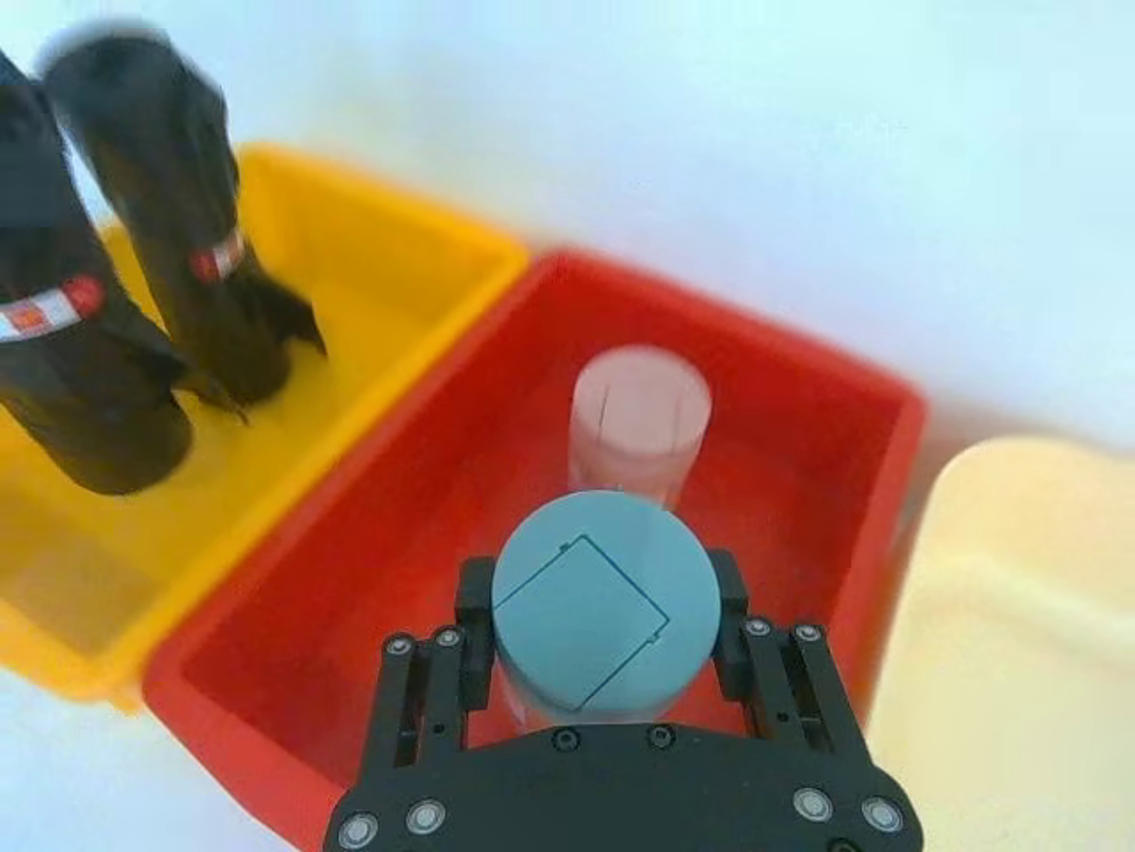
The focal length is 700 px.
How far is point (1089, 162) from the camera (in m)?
0.21
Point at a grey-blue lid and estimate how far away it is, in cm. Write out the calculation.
Pixel: (603, 604)
Edges: (492, 607), (720, 601)
Apparent size = √((720 − 492)² + (607 − 601)²) = 228 px
True size ≈ 4.6 cm
Depth = focal length × true size ÷ apparent size = 700 × 4.6 ÷ 228 = 14.1 cm
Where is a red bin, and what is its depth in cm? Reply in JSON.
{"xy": [814, 478], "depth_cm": 33.0}
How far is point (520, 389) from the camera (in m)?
0.34
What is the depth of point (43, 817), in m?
0.24
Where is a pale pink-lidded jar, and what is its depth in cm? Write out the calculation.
Pixel: (641, 418)
Edges: (571, 410), (704, 434)
Apparent size = √((704 − 571)² + (434 − 410)²) = 135 px
True size ≈ 4.8 cm
Depth = focal length × true size ÷ apparent size = 700 × 4.8 ÷ 135 = 24.9 cm
